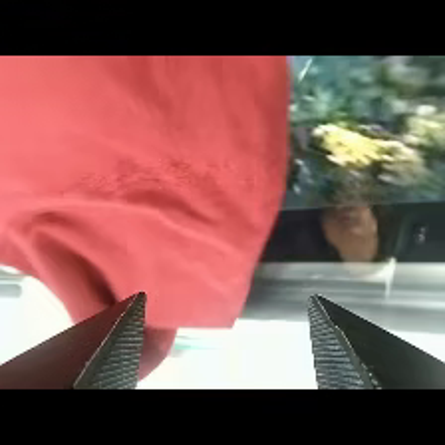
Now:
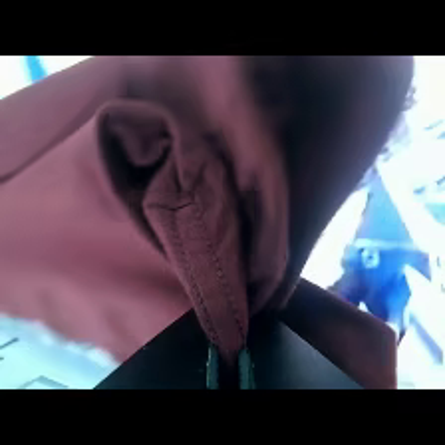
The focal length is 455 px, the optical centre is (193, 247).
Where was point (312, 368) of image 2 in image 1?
on the gripper
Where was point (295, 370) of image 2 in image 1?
on the gripper
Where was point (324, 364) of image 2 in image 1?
on the gripper
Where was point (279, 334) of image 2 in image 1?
on the gripper
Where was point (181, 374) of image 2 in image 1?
on the gripper
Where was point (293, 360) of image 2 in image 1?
on the gripper
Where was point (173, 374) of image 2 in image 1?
on the gripper
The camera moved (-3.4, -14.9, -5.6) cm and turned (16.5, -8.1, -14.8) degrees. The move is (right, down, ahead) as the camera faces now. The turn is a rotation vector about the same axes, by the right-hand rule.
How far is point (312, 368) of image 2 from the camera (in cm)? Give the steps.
Match in image 1: it moves with the camera, so can't triangulate
Depth ≈ 11.2 cm
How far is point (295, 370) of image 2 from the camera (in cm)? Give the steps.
Match in image 1: it moves with the camera, so can't triangulate
Depth ≈ 11.2 cm
